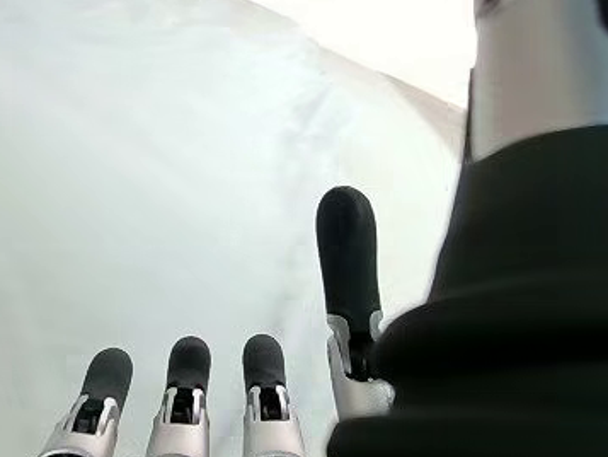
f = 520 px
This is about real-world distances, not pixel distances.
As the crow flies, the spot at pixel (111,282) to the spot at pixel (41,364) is 5.4 centimeters.
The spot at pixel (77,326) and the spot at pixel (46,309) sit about 1.7 centimeters from each other.
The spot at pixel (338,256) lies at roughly 11.1 centimeters from the camera.
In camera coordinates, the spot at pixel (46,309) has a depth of 24.3 centimeters.
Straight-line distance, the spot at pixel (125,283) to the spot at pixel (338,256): 19.0 centimeters.
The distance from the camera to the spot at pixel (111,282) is 26.6 centimeters.
